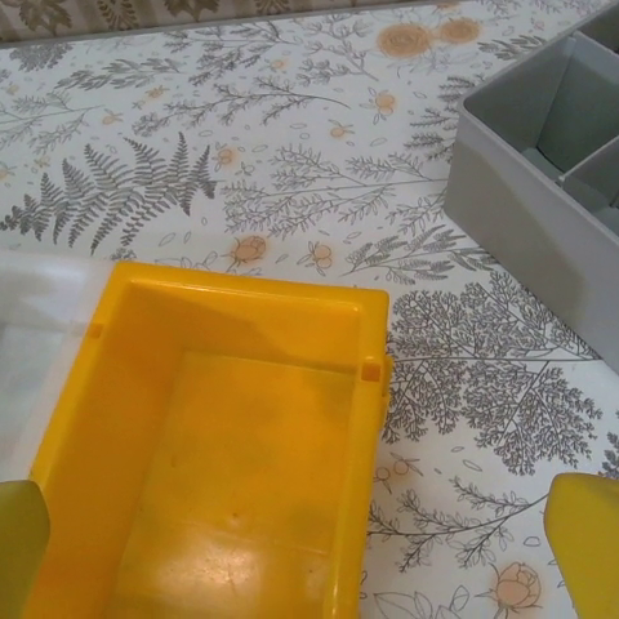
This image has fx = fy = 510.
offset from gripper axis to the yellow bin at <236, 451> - 2.7cm left, 10.0cm down
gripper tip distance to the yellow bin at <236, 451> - 16.5cm
